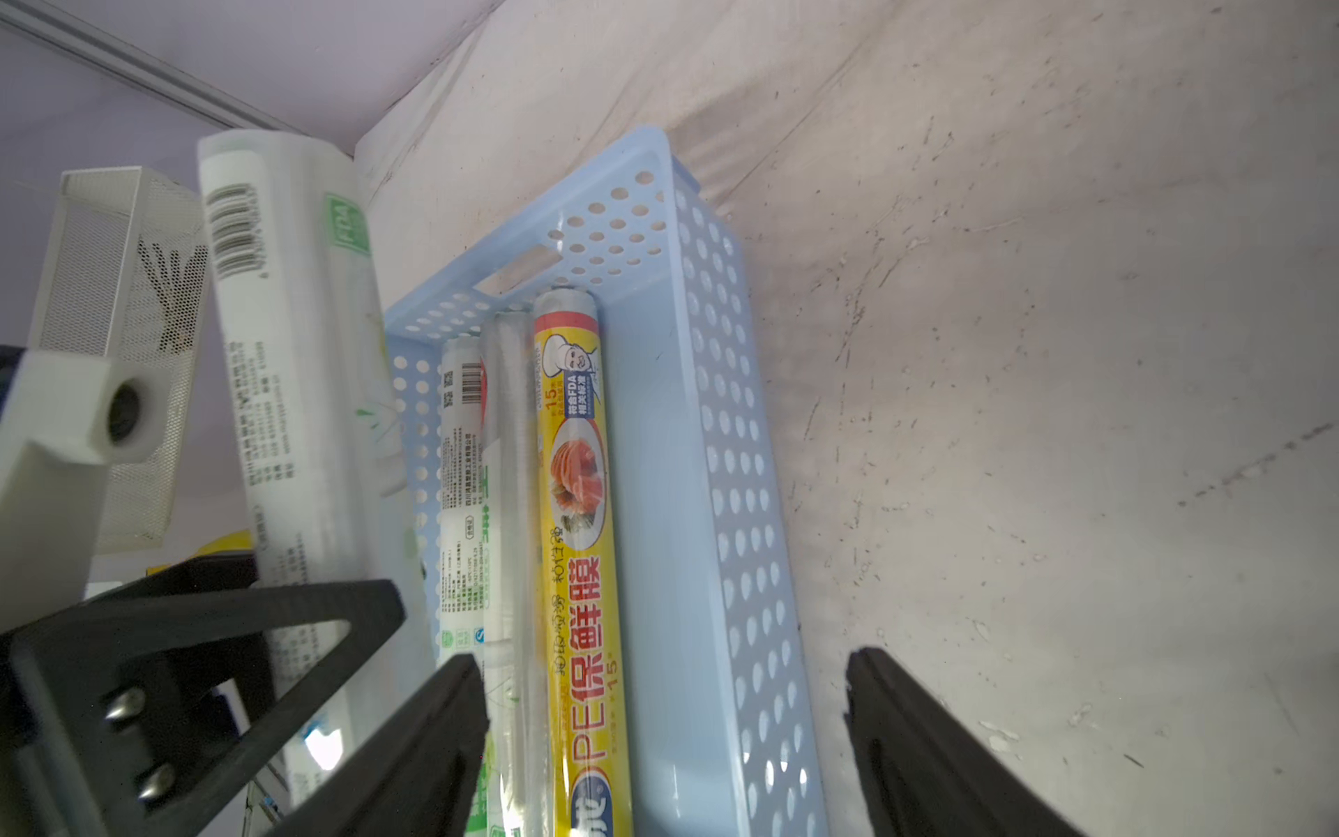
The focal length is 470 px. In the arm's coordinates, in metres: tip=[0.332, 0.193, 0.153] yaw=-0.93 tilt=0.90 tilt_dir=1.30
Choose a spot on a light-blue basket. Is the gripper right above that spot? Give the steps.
Light-blue basket: pixel (625, 224)
Going straight down, the gripper lands at: (856, 593)
Gap right in the image: about -0.085 m
Gap up in the image: about 0.165 m
Image right, in the arm's axes = (cos(yaw), sin(yaw)) = (cos(-0.93), sin(-0.93)) = (0.598, -0.802)
Image up, in the arm's axes = (-sin(yaw), cos(yaw)) = (0.802, 0.598)
Move = gap right * image right + gap up * image up = -0.085 * (0.598, -0.802) + 0.165 * (0.802, 0.598) = (0.082, 0.167) m
Target = tip + move = (0.332, 0.193) + (0.082, 0.167) = (0.414, 0.360) m
Distance to move = sqrt(0.082^2 + 0.167^2) = 0.186 m
Lined up (within 0.02 m)? 0.186 >= 0.02, so no
